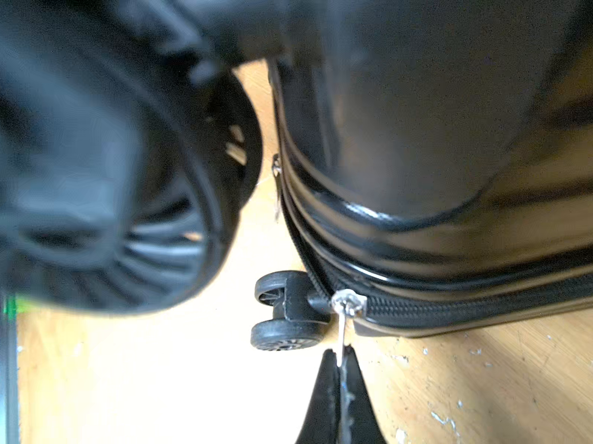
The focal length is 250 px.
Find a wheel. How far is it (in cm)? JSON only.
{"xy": [276, 335], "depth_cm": 15.2}
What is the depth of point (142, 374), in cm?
20.9
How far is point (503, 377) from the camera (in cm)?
16.4
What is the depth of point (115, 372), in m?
0.214
